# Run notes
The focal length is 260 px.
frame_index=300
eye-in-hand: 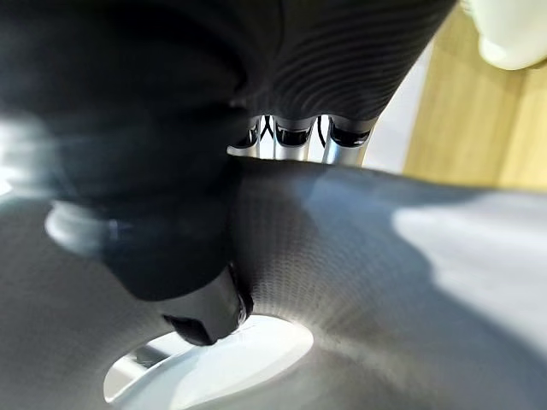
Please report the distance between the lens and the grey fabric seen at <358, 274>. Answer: The grey fabric seen at <358, 274> is at a depth of 6.3cm.
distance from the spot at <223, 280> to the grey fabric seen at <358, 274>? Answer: Measured in 3D, the distance from the spot at <223, 280> to the grey fabric seen at <358, 274> is 3.4cm.
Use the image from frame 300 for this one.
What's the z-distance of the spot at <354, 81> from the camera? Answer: The spot at <354, 81> lies at roughly 6.8cm from the camera.
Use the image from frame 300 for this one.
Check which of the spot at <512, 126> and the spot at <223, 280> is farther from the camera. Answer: Ranking the spot at <512, 126> and the spot at <223, 280> by depth, the farther comes out as the spot at <512, 126>.
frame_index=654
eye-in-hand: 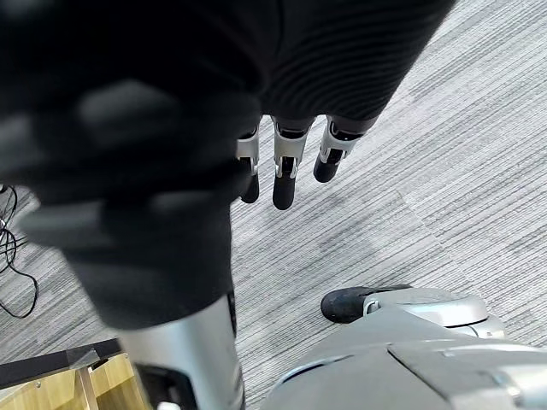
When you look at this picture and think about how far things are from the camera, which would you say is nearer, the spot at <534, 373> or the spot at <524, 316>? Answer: Checking the spot at <534, 373> against the spot at <524, 316>, the one with less depth is the spot at <534, 373>.
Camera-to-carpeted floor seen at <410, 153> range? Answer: In this image, the depth of the carpeted floor seen at <410, 153> is roughly 51.0cm.
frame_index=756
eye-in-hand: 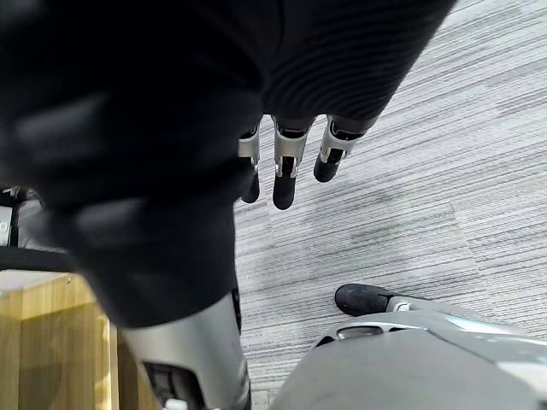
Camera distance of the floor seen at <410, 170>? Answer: The floor seen at <410, 170> appears at a camera distance of 51.7cm.
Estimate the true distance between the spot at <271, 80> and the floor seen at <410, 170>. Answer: The distance from the spot at <271, 80> to the floor seen at <410, 170> is 54.0cm.
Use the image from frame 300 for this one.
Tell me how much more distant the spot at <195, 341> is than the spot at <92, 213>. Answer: The additional distance from the camera to the spot at <195, 341>, beyond the spot at <92, 213>, is 2.0cm.
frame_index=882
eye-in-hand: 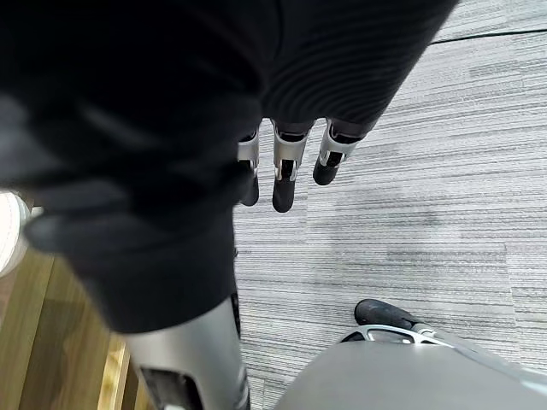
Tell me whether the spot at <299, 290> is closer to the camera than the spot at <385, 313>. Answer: nope
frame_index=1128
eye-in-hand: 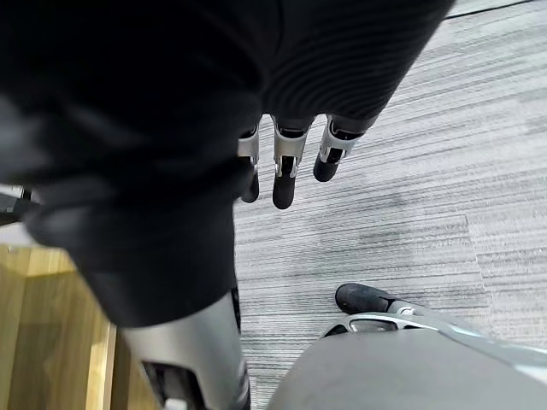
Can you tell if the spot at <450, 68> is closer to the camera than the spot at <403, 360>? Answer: nope
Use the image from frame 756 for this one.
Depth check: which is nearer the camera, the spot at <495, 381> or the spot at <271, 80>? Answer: Checking the spot at <495, 381> against the spot at <271, 80>, the one with less depth is the spot at <271, 80>.
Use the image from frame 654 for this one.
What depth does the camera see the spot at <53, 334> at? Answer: The camera sees the spot at <53, 334> at a depth of 73.5cm.
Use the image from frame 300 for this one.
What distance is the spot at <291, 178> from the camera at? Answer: The spot at <291, 178> sits 6.3cm from the camera.
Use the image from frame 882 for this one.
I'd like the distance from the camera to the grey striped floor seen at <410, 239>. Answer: The z-distance from the camera to the grey striped floor seen at <410, 239> is 50.1cm.
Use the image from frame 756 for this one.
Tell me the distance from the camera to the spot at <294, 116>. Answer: The spot at <294, 116> appears at a camera distance of 8.6cm.
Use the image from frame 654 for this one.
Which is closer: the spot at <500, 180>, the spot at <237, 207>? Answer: Depth-wise, of the spot at <500, 180> and the spot at <237, 207>, the nearer is the spot at <500, 180>.
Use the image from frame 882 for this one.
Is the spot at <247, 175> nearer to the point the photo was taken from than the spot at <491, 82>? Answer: yep
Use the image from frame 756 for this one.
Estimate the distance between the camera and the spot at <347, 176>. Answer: The camera is separated from the spot at <347, 176> by 56.1cm.
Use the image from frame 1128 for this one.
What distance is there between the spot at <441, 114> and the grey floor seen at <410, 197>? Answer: The vector from the spot at <441, 114> to the grey floor seen at <410, 197> has a length of 18.6cm.
